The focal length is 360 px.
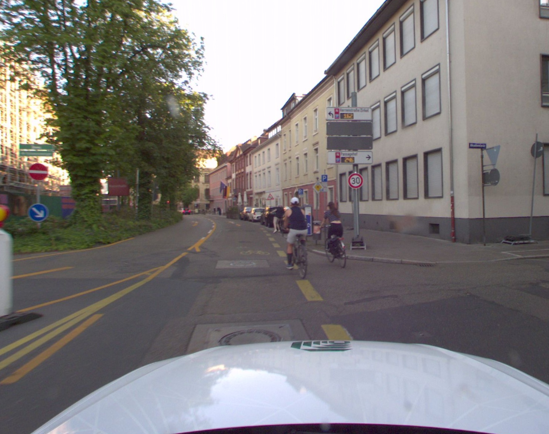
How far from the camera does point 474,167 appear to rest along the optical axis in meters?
12.7

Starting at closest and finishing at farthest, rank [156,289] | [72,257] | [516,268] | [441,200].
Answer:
1. [156,289]
2. [516,268]
3. [72,257]
4. [441,200]

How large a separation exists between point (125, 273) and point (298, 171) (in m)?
30.2

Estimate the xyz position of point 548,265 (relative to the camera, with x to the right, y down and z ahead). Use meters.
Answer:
(6.87, 1.19, 8.36)

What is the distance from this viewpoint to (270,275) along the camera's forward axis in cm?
803

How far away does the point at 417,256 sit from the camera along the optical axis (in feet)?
35.7

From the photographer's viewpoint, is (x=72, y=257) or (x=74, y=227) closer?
(x=72, y=257)

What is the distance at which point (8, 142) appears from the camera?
1709 inches

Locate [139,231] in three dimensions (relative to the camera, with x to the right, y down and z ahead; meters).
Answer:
(-6.95, 0.73, 20.24)

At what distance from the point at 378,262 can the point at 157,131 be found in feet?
69.6

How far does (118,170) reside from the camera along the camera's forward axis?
16307 millimetres

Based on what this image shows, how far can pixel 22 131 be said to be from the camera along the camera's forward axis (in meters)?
51.4

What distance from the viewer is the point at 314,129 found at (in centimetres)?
3197

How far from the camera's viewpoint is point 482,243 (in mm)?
12585

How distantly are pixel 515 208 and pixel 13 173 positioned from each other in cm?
5387

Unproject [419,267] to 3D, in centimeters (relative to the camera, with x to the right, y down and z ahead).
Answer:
(385, 129, 917)

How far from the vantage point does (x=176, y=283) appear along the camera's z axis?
24.5 feet

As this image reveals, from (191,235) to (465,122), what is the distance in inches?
564

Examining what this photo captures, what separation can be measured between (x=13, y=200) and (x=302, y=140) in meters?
24.7

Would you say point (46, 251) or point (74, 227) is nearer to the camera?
point (46, 251)

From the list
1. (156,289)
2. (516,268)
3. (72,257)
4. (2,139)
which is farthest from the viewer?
(2,139)

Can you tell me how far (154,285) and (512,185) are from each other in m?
12.8

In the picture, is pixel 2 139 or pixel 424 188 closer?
pixel 424 188
